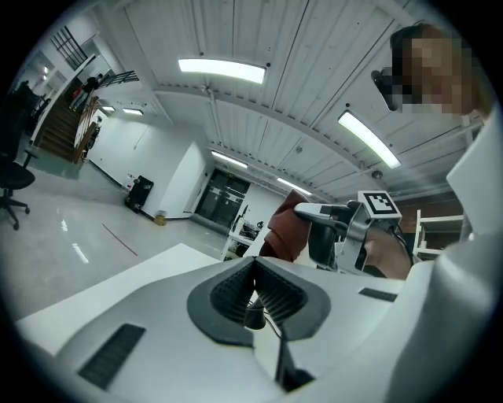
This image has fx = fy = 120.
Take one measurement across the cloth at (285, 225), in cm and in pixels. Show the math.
Physical span: about 8.4 cm
Endpoints: (270, 221), (309, 232)
Span in pixels = sqrt((309 - 270)^2 + (232 - 221)^2) = 41 px
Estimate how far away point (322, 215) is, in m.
0.190
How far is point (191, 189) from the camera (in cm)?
386.8
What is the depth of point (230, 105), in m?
1.758
